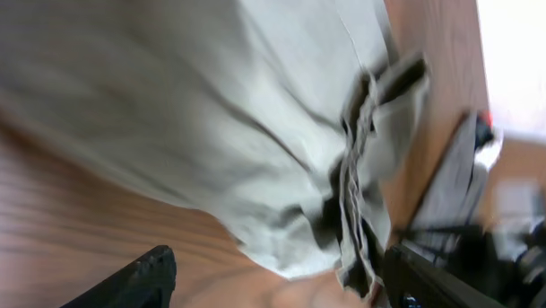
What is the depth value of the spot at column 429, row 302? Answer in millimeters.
Somewhere near 69 millimeters.

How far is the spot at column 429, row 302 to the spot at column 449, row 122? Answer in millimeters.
~654 millimeters

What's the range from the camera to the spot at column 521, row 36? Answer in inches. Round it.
Somewhere near 25 inches.

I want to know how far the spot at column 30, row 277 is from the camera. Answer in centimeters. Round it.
It's about 15 centimeters away.

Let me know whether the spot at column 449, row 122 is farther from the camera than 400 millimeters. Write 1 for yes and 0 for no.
1

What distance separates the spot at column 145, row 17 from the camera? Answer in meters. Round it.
0.16 meters from the camera.

